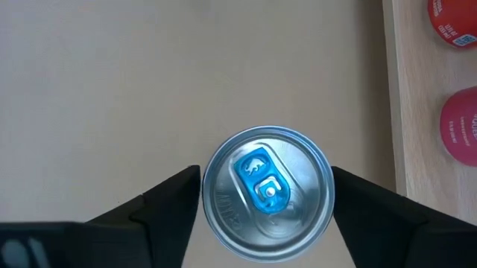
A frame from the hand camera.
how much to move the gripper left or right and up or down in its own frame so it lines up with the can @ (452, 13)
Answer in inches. 5.9 in to the right; 3.1 in up
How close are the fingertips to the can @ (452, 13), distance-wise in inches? 7.9 in
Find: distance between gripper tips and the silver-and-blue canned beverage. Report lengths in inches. 0.7 in
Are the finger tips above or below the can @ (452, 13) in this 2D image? below
